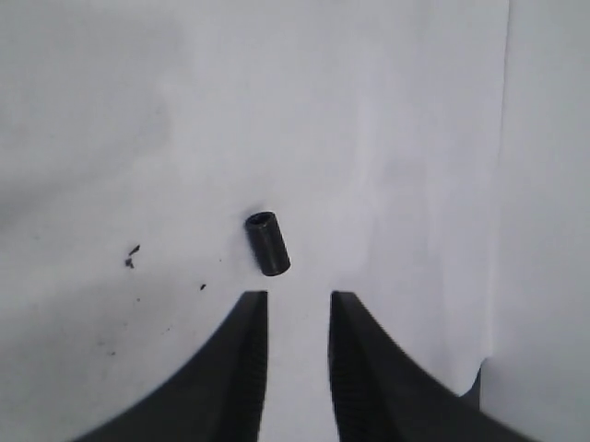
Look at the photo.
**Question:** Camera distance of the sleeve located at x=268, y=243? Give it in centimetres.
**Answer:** 24.5 cm

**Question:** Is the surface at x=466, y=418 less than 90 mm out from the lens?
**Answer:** yes

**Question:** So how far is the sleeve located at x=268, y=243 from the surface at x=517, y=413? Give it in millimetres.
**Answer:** 509 mm

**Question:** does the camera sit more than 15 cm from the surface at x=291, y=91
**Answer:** yes

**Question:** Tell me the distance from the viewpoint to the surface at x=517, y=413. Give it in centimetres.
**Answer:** 57.9 cm

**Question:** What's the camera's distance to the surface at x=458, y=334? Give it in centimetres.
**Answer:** 52.0 cm

